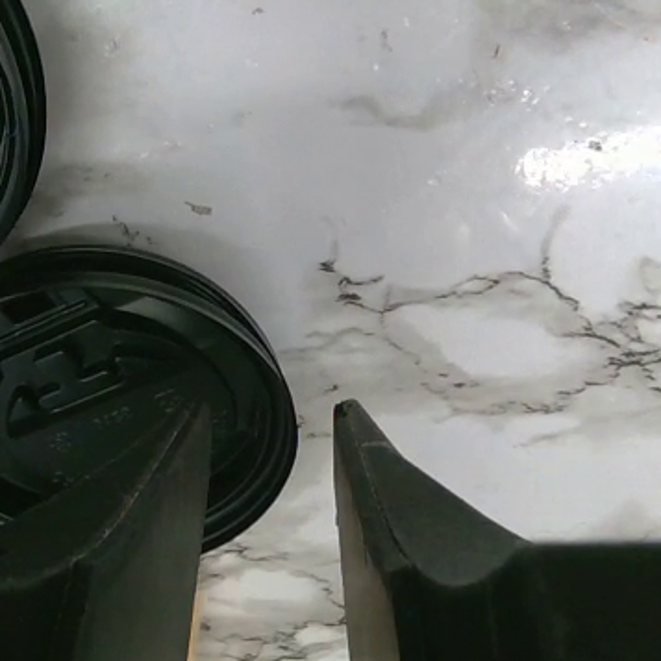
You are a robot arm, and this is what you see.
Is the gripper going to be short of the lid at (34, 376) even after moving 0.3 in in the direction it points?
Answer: Yes.
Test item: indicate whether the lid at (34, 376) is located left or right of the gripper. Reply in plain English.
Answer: Compared with the jaws, the lid at (34, 376) is off to the left.
